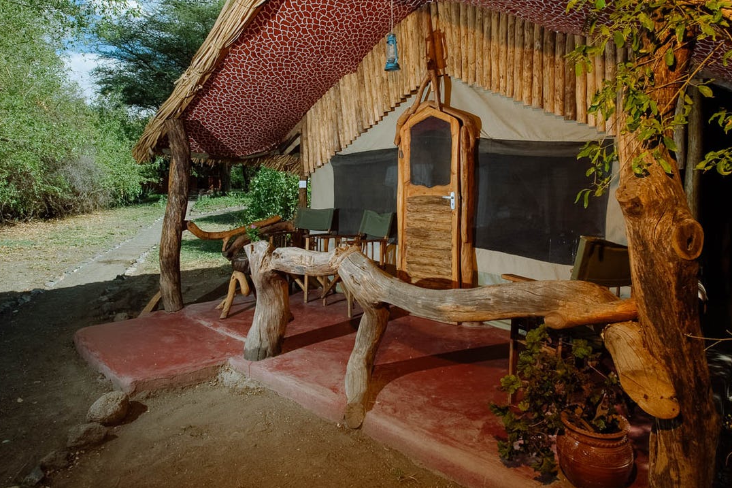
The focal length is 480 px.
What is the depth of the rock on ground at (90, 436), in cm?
320.9
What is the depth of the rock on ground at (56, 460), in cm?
300.2
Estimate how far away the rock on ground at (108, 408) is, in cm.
347.5
